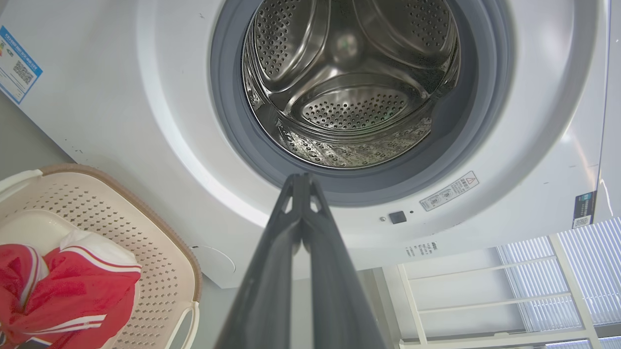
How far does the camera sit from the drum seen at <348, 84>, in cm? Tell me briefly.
67.0 cm from the camera.

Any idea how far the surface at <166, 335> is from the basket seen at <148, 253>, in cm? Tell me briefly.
approx 13.7 cm

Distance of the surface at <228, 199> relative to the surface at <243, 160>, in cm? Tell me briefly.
Straight line: 8.1 cm.

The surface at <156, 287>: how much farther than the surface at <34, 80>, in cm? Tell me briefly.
Roughly 12.4 cm farther from the camera.

